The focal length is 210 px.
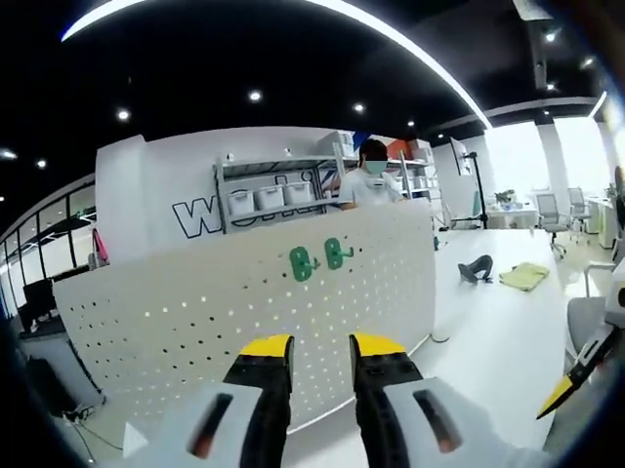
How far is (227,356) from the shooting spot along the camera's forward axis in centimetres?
21.2

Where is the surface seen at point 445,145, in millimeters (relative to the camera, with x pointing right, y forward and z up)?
(3394, 4291, 2461)

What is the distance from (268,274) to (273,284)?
0.015m

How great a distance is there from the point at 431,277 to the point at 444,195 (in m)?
4.949

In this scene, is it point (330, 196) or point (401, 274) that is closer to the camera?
point (401, 274)

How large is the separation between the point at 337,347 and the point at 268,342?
0.244 metres

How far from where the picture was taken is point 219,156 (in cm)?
180.9

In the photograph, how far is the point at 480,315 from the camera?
44.9 centimetres

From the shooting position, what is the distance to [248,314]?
0.229m

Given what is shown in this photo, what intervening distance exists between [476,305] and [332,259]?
22.94 inches

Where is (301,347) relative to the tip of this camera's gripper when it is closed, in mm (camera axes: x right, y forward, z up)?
(-21, 141, -105)

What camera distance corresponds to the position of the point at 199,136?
2.170m

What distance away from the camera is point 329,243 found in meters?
0.285

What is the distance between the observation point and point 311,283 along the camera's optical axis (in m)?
0.272

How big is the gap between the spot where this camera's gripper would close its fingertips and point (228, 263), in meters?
0.137

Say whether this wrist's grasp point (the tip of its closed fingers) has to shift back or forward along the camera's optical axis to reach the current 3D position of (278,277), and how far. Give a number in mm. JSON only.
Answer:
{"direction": "forward", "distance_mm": 125}

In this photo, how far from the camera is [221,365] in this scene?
0.680ft

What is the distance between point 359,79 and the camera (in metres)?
2.298

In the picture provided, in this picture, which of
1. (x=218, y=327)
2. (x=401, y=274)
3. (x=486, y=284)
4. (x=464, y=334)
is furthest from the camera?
(x=486, y=284)

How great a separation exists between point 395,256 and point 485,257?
2.096 feet

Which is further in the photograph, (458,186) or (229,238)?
(458,186)

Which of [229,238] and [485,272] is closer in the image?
[229,238]

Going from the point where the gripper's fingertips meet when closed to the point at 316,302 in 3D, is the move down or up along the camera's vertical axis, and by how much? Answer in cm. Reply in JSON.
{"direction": "down", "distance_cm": 3.9}

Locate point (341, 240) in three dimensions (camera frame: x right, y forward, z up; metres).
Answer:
(0.034, 0.297, -0.002)

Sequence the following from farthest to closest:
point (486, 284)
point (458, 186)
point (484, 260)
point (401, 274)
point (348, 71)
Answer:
point (458, 186) > point (348, 71) > point (484, 260) > point (486, 284) > point (401, 274)

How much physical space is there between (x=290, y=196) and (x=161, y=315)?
2.152 metres

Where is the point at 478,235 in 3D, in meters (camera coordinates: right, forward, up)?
(1.288, 1.291, 0.026)
